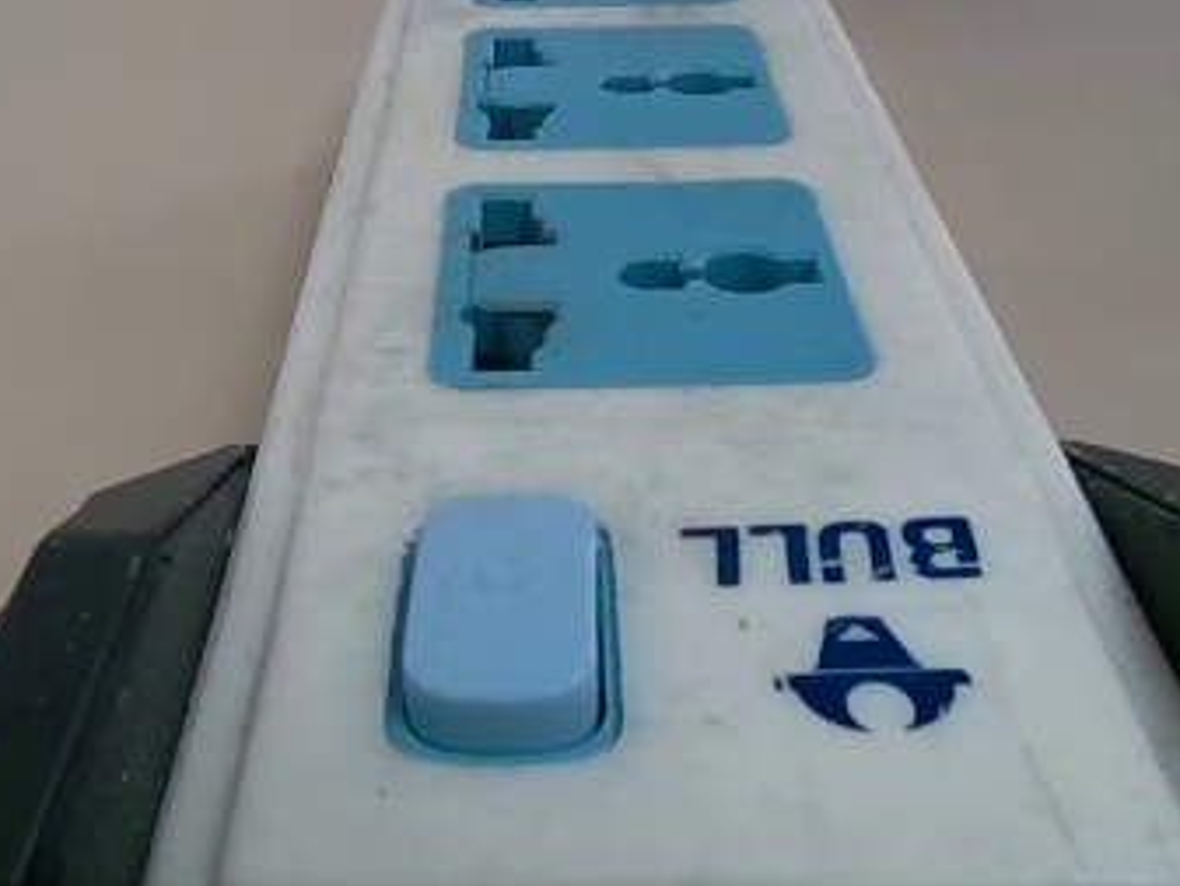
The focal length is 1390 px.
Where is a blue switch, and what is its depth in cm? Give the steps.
Location: (502, 677)
Opposite edges: (400, 628), (614, 628)
Apparent size = 614 - 400 = 214 px
Real size ≈ 1.2 cm
Distance from the camera = focal length * real size / apparent size = 1390 * 1.2 / 214 = 7.8 cm
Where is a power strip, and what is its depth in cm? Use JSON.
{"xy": [698, 789], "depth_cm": 6.9}
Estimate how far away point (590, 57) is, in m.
0.155
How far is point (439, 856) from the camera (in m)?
0.066
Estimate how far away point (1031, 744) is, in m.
0.070
